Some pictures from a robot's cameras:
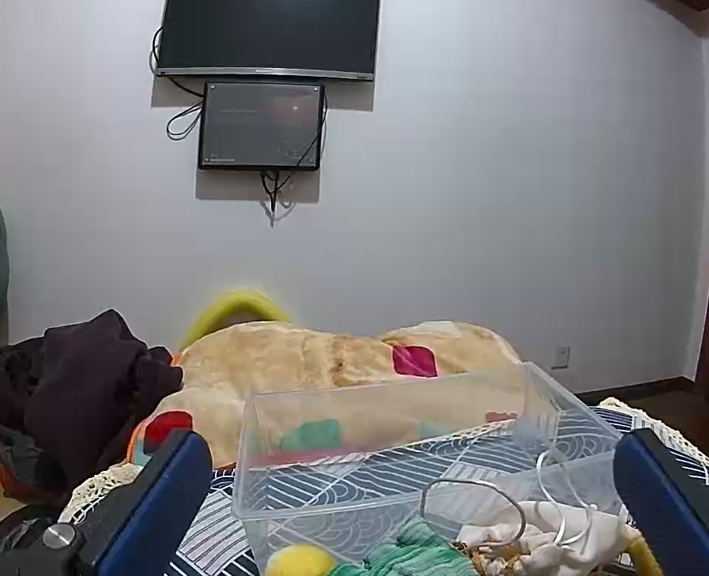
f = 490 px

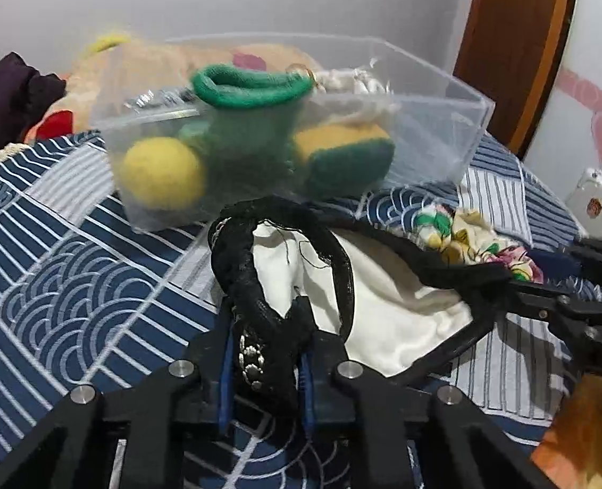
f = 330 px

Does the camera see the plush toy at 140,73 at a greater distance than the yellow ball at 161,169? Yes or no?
yes
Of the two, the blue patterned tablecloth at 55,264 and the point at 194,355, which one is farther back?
the blue patterned tablecloth at 55,264
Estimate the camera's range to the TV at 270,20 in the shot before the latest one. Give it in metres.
1.42 m
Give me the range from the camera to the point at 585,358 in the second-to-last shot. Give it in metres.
1.97 m
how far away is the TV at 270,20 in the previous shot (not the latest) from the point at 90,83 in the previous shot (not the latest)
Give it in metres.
0.66 m
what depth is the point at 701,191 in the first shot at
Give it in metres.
1.93 m
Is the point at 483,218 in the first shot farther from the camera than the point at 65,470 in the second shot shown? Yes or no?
yes
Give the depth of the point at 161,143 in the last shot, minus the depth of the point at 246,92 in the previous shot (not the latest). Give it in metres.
-1.32 m
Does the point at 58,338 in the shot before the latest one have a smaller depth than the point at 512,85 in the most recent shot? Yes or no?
yes
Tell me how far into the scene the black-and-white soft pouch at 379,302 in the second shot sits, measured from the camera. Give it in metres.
0.14 m
